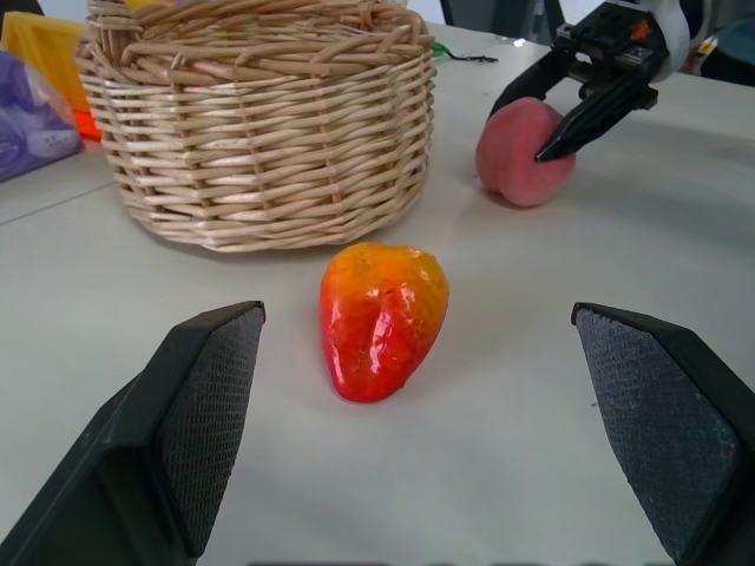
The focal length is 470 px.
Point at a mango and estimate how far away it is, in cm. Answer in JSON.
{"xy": [383, 317], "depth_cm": 18.2}
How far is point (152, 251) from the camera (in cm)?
26.3
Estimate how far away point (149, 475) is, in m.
0.06
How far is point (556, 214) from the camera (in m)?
0.31
